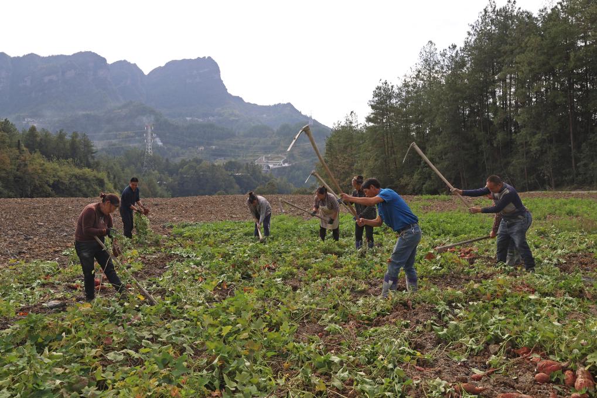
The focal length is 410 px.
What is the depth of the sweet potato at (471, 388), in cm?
371.1
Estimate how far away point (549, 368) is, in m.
3.934
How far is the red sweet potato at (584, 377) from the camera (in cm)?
359.7
